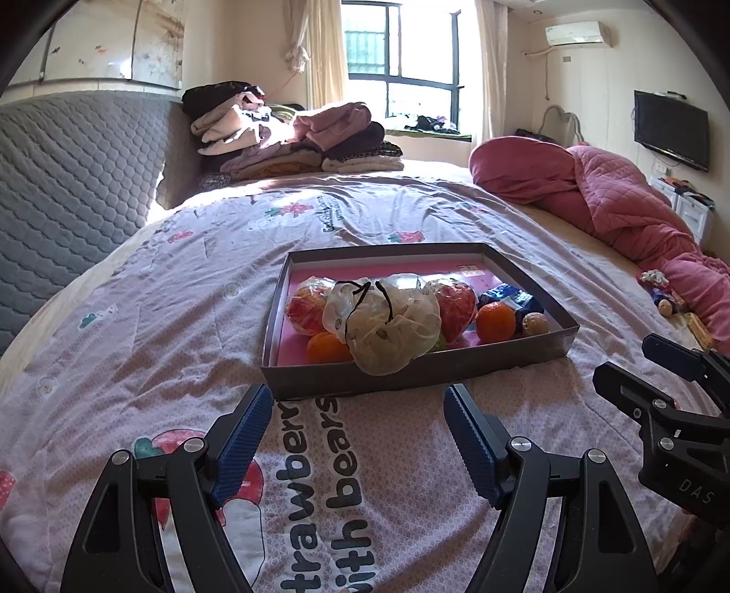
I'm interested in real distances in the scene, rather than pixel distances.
Straight-line distance, the point at (460,112) to the point at (144,445): 156.9 inches.
Straight-line distance, the point at (262,137) to the point at (326,361): 49.5 inches.
Straight-line distance, the point at (216,240) to the point at (384,498): 20.5 inches.
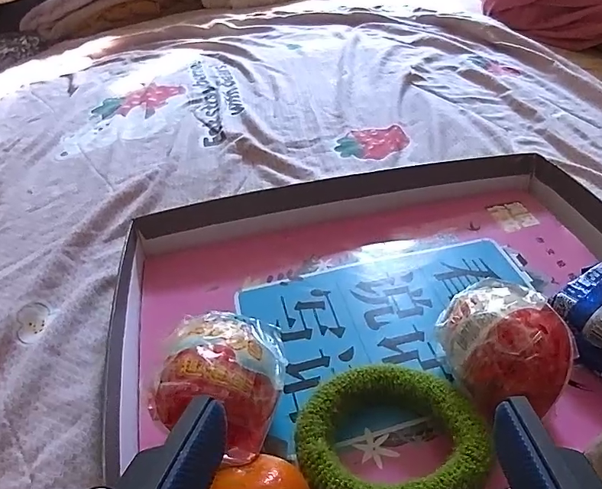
Straight-line distance, the point at (496,152) to the point at (260,99): 10.0 inches.
Straight-line distance, the point at (476,57) to the point at (85,462): 24.1 inches.
Straight-line distance, the point at (279,79) to the point at (576,380): 18.2 inches.
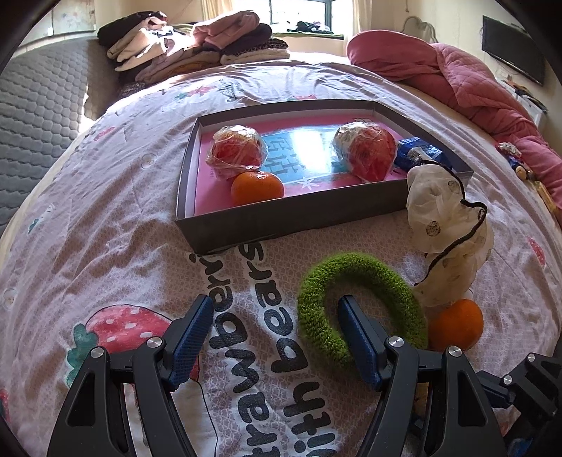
Straight-line distance, the point at (157,159) to the point at (151,199): 3.4 inches.
Straight-line distance, the point at (268,96) to the point at (253,280): 15.8 inches.
Straight-line distance, the point at (159,346) to the point at (257,344): 2.2 inches.
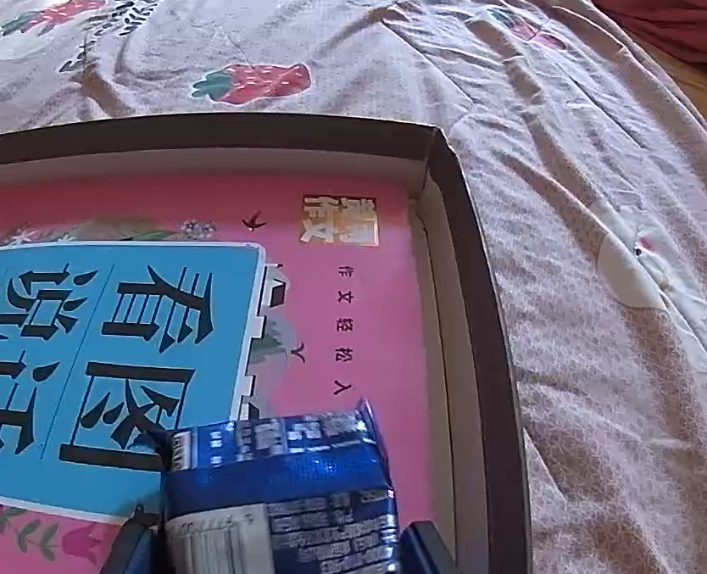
Straight-line distance, the point at (184,517) to the point at (185,418): 2.0 inches.
Straight-line distance, the point at (402,225) to the point at (455,228): 1.1 inches.
Straight-line distance, the point at (428,315) to the point at (581,139): 7.6 inches.
